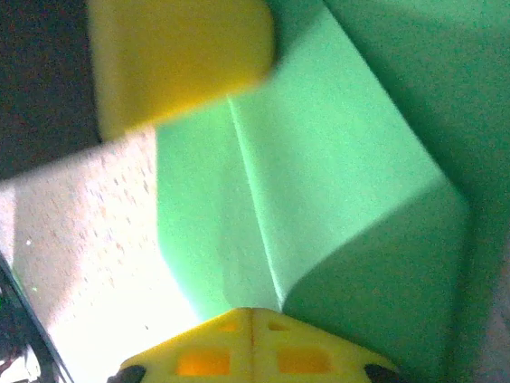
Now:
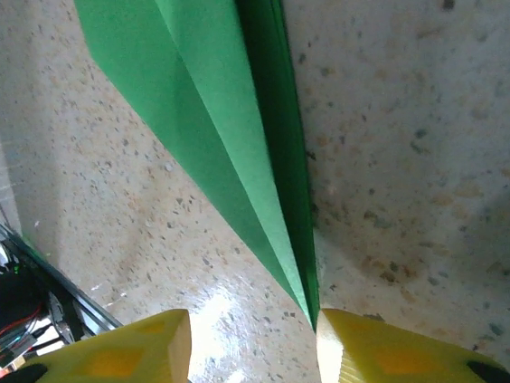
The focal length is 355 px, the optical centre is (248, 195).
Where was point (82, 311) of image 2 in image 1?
[60, 378]
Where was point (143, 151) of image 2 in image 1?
hidden
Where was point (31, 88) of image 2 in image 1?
[70, 188]
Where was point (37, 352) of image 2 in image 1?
out of view
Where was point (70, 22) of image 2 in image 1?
[144, 191]
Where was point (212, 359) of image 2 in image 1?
out of view
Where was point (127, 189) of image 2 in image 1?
hidden
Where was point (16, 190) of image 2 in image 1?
[19, 235]
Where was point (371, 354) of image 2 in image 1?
on the gripper
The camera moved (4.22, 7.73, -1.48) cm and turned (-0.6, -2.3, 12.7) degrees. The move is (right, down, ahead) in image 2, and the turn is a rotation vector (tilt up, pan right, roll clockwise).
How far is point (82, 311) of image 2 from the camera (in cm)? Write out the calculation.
Match in image 1: (60, 378)
Lens distortion: small
With the camera's turn undone = (60, 378) rotated by (0.6, 2.3, -12.7) degrees = (122, 405)
Shift in y = 405 - 311 = 94 px
Pixels from centre = 405 - 195 = 210 px
Depth = (focal length × move down - pixels from centre × move ahead) / shift = (355 × 7.73 - 210 × (-1.48)) / 94 = (2744.15 - (-310.8)) / 94 = 3054.95 / 94 = 32.5 cm
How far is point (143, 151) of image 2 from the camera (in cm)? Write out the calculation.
Match in image 1: hidden, so can't triangulate
Depth by eye ≈ 14.3 cm
